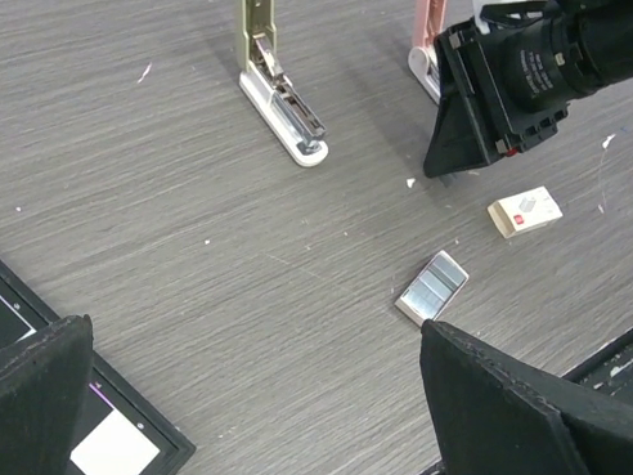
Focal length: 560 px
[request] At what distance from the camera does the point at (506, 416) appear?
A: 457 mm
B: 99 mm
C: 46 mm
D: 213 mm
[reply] B
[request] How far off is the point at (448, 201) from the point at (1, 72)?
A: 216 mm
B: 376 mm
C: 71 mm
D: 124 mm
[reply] B
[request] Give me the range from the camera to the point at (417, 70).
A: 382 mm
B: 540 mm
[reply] B
